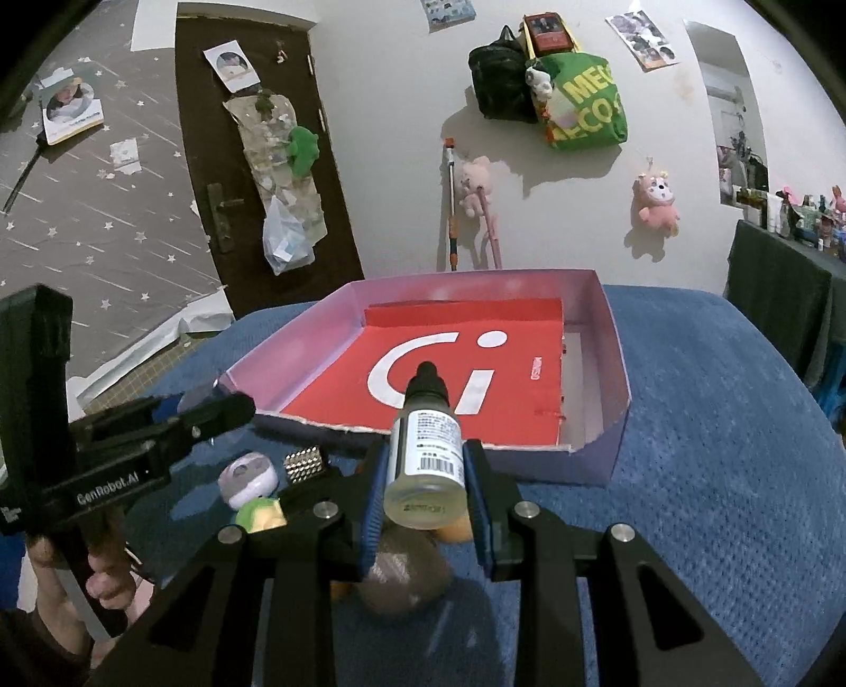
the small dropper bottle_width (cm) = 2.4
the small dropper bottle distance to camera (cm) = 9.4
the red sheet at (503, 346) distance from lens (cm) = 32.9
